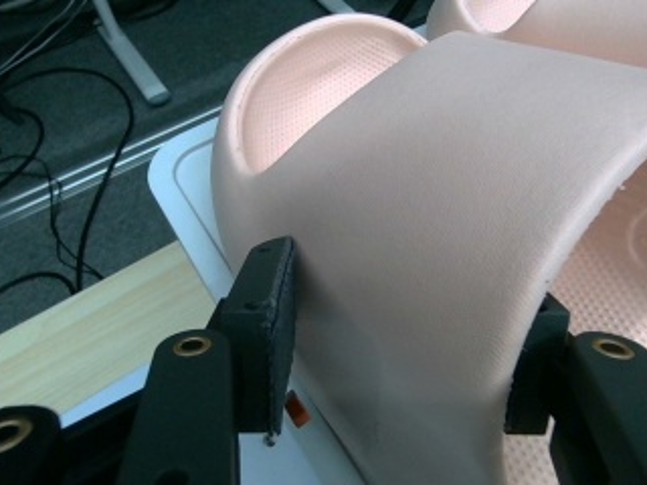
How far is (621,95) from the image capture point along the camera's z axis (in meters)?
0.075

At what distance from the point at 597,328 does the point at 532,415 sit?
0.040m

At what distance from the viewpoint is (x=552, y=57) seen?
80mm

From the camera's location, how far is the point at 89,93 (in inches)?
55.38

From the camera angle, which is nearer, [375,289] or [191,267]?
[375,289]

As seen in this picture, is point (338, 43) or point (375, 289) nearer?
point (375, 289)

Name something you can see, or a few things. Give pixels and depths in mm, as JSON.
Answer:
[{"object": "wooden strip", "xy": [47, 354], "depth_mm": 331}]

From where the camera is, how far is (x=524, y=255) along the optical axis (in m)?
0.059

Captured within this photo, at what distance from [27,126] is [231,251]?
5.038 feet

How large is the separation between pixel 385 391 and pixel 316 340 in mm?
20

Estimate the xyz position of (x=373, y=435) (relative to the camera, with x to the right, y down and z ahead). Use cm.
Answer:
(1.0, 3.9, 8.8)

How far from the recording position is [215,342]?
0.225 feet

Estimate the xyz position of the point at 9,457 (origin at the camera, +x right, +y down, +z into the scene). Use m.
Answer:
(-0.037, 0.025, 0.052)

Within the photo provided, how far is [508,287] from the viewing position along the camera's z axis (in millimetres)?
60

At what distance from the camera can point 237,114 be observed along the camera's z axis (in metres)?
0.126

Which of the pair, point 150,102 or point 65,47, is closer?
point 150,102

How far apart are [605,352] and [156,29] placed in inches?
70.99

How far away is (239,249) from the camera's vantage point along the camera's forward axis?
11.6cm
